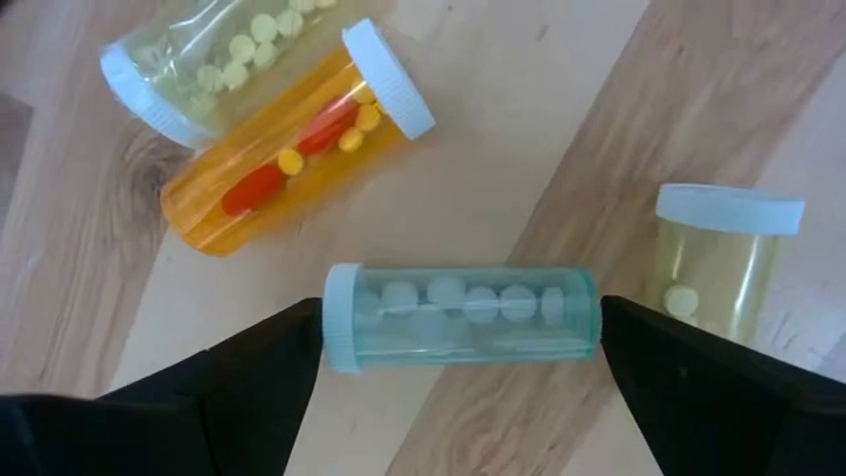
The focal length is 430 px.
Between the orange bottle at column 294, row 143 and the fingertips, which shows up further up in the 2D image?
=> the orange bottle at column 294, row 143
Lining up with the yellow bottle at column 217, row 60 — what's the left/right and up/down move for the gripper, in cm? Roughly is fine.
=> left by 6; up by 6
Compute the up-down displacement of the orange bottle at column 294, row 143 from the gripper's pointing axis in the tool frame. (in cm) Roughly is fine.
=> up by 4
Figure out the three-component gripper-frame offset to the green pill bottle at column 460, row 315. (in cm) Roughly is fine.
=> left by 0; up by 1; back by 1
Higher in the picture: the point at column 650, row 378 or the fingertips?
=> the fingertips
